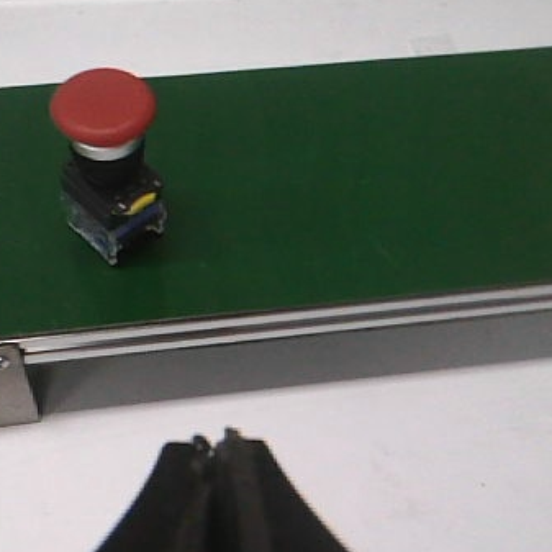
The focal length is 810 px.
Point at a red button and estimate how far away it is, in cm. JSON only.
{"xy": [104, 107], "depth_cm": 30.0}
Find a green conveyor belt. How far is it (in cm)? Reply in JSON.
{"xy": [446, 174], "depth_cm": 38.4}
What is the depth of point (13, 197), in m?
0.367
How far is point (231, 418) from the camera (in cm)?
38.9
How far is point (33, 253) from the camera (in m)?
0.350
